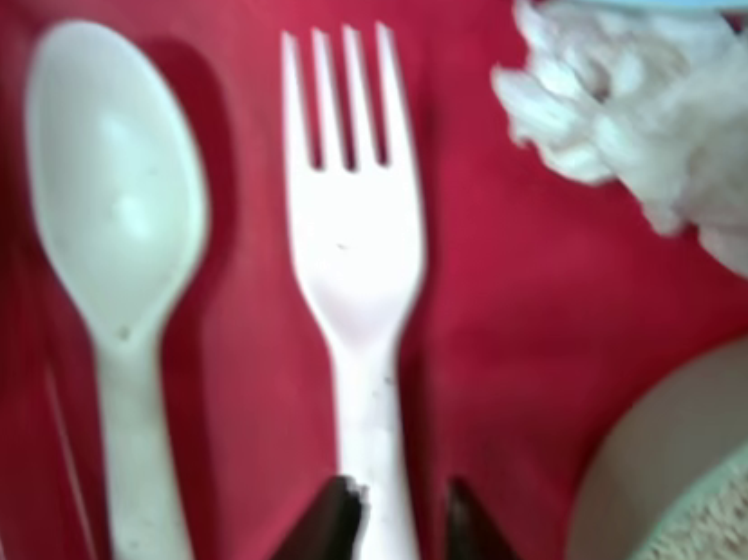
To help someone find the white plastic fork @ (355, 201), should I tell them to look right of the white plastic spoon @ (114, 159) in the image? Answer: yes
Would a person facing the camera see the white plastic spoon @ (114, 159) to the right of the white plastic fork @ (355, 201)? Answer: yes
